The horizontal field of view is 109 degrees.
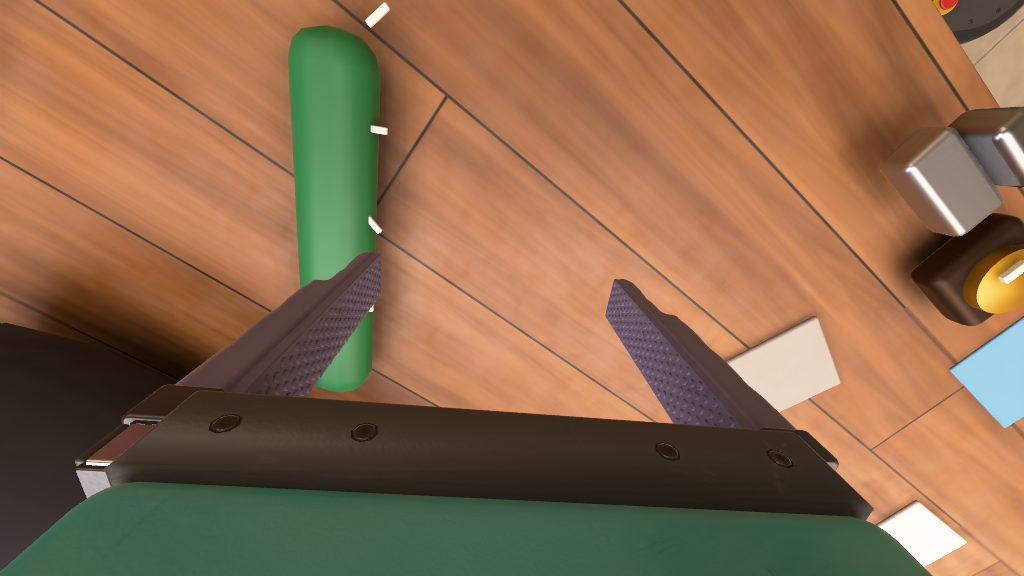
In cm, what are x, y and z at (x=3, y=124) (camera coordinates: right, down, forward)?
(-39.8, -12.8, 28.9)

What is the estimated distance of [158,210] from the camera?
12.49 inches

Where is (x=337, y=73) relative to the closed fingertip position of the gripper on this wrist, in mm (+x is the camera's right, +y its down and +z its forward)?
(-107, -139, 33)

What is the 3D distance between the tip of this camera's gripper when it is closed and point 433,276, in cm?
15.6

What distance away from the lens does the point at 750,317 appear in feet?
1.239

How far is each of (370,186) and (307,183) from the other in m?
0.043

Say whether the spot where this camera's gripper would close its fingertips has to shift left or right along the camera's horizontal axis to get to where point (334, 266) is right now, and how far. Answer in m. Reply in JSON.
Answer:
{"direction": "left", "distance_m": 0.132}

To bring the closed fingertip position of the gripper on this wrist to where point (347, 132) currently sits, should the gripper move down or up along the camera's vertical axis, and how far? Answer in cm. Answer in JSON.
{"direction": "up", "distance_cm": 10.7}

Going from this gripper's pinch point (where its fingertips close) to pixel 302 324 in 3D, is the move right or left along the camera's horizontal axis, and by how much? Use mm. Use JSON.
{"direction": "left", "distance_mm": 61}

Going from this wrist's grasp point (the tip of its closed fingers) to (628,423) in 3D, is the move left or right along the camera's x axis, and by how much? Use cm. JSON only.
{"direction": "right", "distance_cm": 3.3}

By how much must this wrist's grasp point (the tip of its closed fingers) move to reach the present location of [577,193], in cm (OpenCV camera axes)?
(6.5, -8.2, 11.6)

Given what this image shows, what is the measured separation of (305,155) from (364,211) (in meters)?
0.053

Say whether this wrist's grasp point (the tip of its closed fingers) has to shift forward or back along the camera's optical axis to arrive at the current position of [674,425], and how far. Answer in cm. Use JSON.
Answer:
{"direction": "back", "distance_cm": 12.8}

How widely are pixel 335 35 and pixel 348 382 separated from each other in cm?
27.0

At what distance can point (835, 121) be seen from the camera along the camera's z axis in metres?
0.308

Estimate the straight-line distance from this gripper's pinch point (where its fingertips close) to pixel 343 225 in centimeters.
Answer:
14.8

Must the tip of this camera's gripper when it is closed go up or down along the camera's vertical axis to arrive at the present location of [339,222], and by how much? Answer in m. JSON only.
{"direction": "up", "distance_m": 0.048}

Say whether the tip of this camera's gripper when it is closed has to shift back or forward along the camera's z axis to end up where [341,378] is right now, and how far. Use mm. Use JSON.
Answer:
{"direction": "forward", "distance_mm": 123}

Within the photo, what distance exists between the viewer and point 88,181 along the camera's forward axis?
0.307 m

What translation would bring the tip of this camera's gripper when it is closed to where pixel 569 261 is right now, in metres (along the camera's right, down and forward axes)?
(0.062, -0.024, 0.140)
